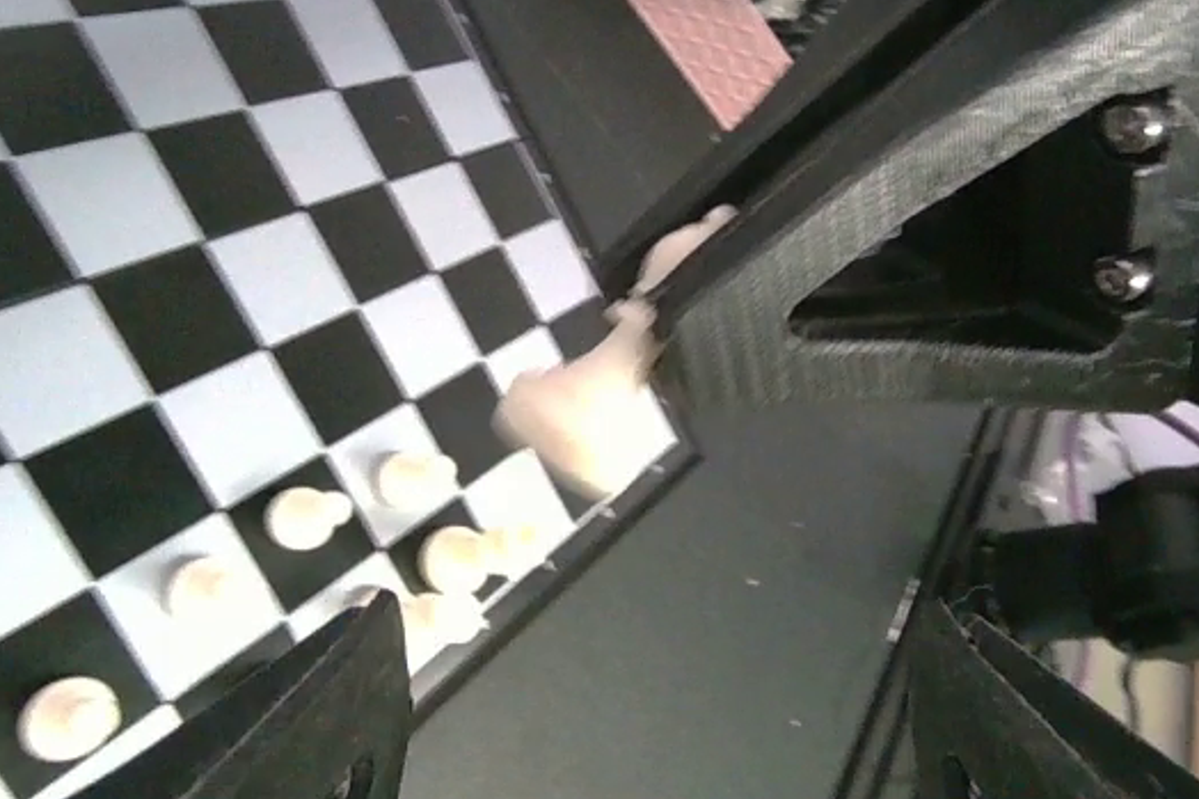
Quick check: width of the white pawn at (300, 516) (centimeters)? 2.0 centimeters
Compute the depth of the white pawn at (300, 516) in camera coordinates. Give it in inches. 8.9 inches
